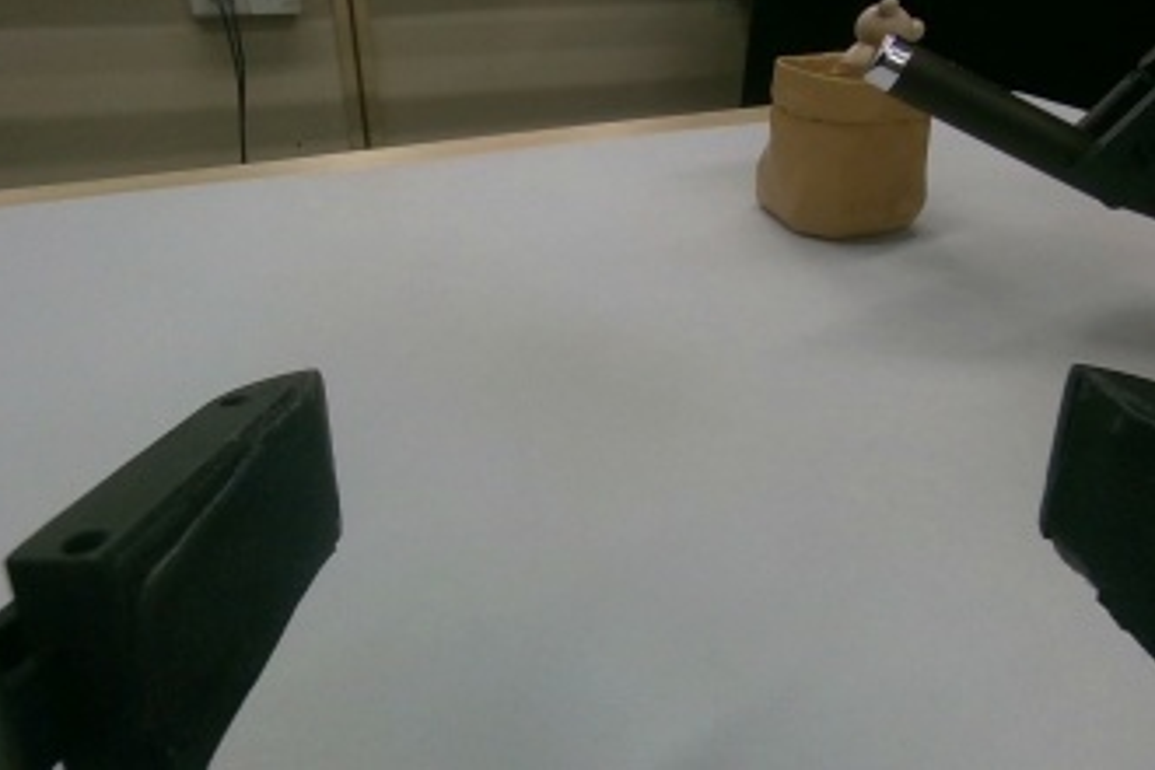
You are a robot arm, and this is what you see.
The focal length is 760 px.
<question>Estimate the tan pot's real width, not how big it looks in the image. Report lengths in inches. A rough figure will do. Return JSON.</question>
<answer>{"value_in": 3}</answer>
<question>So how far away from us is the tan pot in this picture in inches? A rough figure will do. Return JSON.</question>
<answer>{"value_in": 14}</answer>
